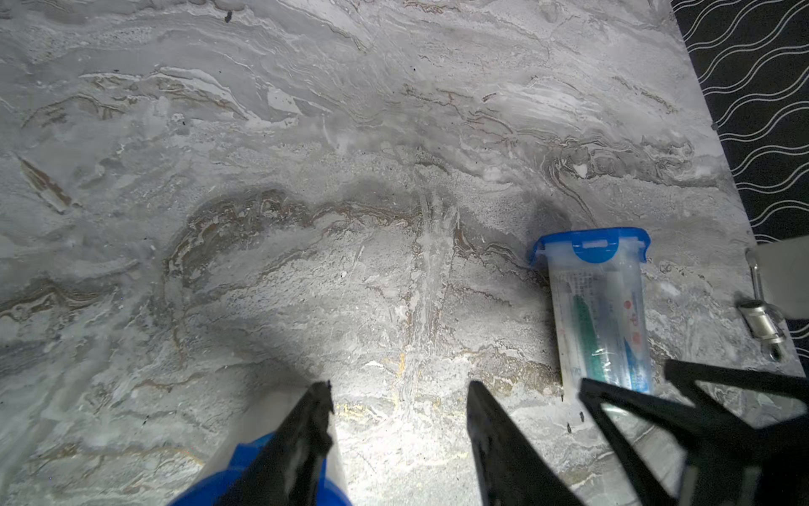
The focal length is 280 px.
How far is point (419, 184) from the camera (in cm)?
29.4
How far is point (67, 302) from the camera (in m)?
0.202
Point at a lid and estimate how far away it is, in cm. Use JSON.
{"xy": [594, 243], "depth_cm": 25.3}
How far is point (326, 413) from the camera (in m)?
0.102
